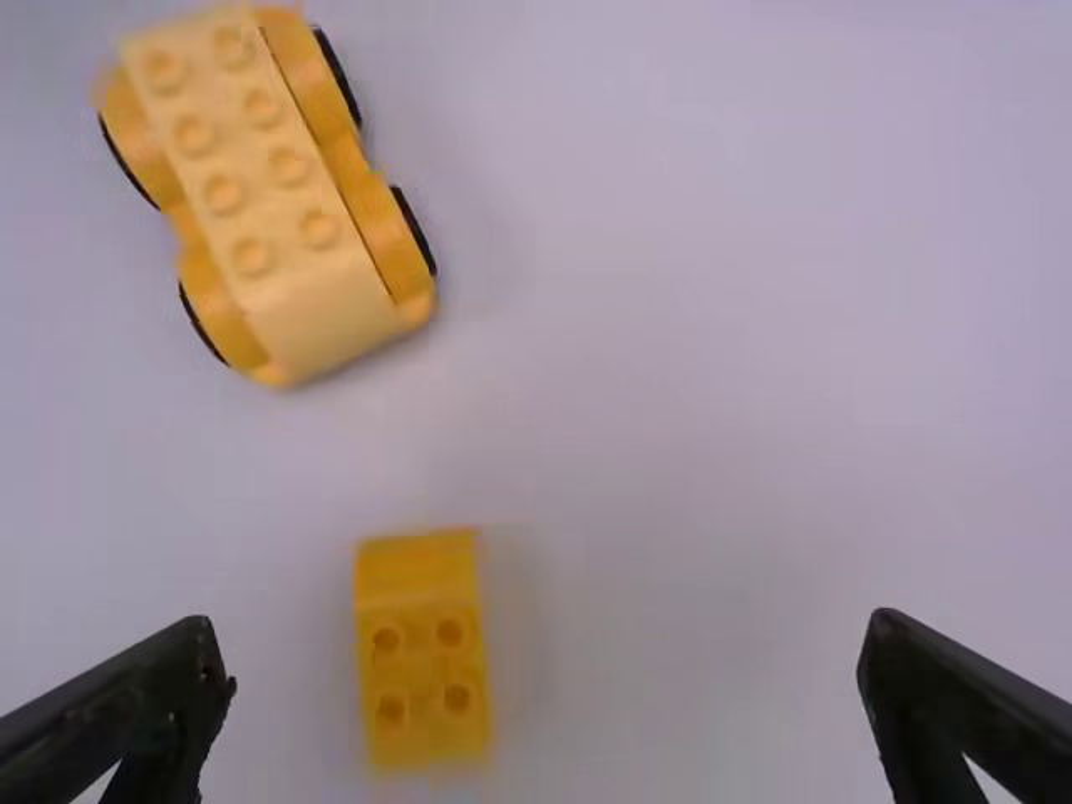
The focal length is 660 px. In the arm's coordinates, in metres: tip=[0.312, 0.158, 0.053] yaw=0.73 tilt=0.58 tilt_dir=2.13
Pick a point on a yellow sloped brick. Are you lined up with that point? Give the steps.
Yellow sloped brick: pixel (422, 654)
Where the gripper would land: (509, 572)
Error right in the image ~ -0.022 m
Error up in the image ~ -0.016 m
Image right, in the arm's axes = (cos(yaw), sin(yaw)) = (cos(0.73), sin(0.73)) = (0.745, 0.667)
Image up, in the arm's axes = (-sin(yaw), cos(yaw)) = (-0.667, 0.745)
Move = error right * image right + error up * image up = -0.022 * (0.745, 0.667) + (-0.016) * (-0.667, 0.745) = (-0.006, -0.027) m
New position = tip + move = (0.312, 0.158) + (-0.006, -0.027) = (0.306, 0.131) m
Distance to move = sqrt((-0.006)**2 + (-0.027)**2) = 0.028 m
Lined up (within 0.02 m)? 0.028 >= 0.02, so no
